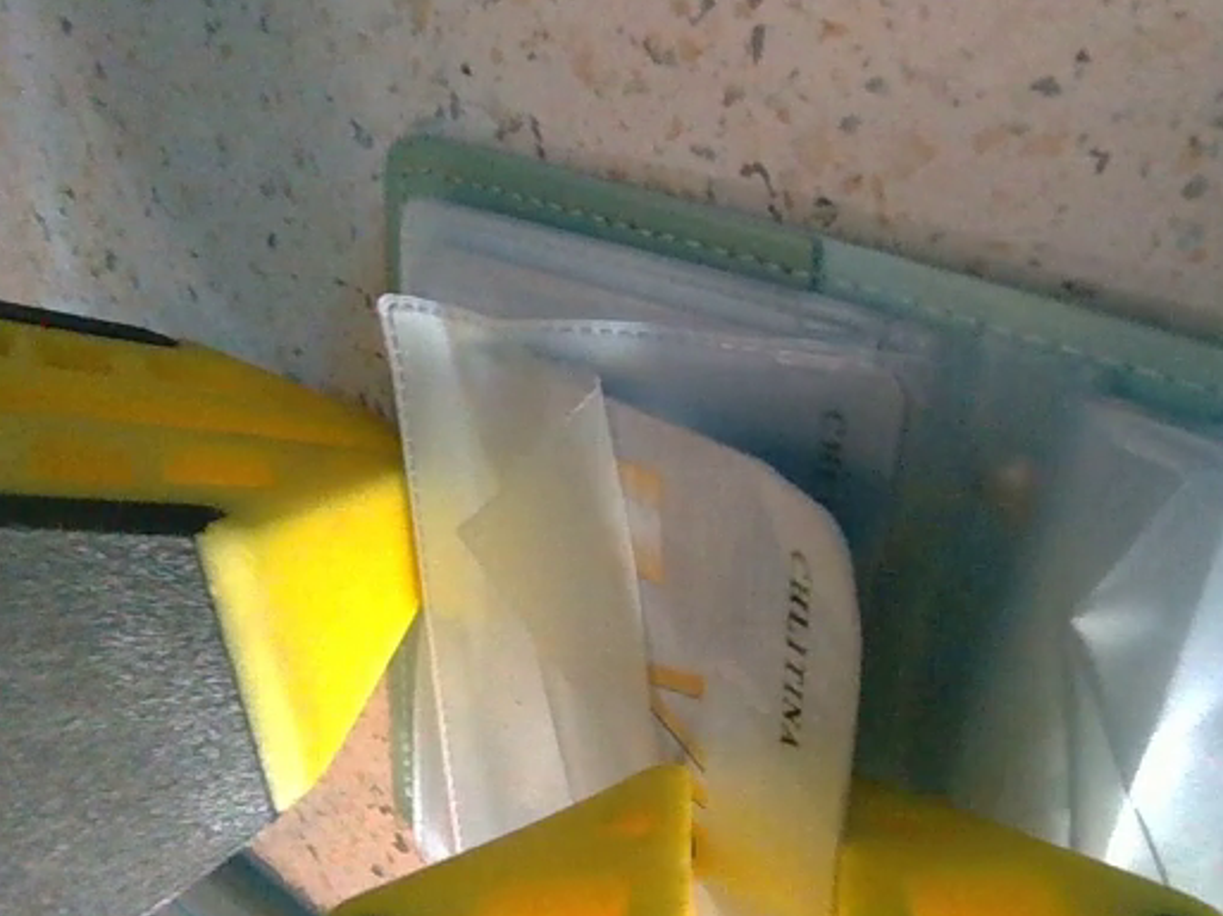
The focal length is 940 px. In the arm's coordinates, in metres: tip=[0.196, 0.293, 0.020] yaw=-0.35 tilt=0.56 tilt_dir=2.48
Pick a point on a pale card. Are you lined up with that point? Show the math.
Pale card: at (759, 611)
Spot straight below the gripper: (763, 821)
Offset right in the picture ≈ 0.000 m
Offset up in the picture ≈ 0.022 m
Picture right, in the arm's axes = (cos(yaw), sin(yaw)) = (cos(-0.35), sin(-0.35)) = (0.939, -0.343)
Picture up, in the arm's axes = (-sin(yaw), cos(yaw)) = (0.343, 0.939)
Move = offset right × picture right + offset up × picture up = 0.000 × (0.939, -0.343) + 0.022 × (0.343, 0.939) = (0.008, 0.021) m
Target = tip + move = (0.196, 0.293) + (0.008, 0.021) = (0.204, 0.314) m
Length of the move = √(0.008² + 0.021²) = 0.022 m
Lined up (within 0.02 m)? 0.022 ≥ 0.02, so no
